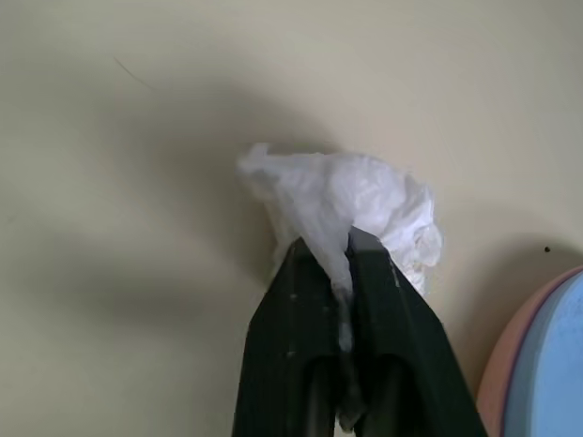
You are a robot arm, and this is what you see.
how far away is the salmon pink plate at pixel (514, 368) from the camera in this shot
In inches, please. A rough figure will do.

About 5 inches.

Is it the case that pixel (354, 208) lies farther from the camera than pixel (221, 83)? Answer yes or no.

No.

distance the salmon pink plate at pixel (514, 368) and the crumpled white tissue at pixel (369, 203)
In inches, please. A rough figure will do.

About 4 inches.

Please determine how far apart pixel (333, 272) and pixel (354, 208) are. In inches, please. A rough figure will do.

About 1 inch.

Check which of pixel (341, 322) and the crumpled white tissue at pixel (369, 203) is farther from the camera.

The crumpled white tissue at pixel (369, 203).

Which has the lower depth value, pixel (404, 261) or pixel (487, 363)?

Pixel (404, 261).

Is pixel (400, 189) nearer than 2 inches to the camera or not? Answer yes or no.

No.

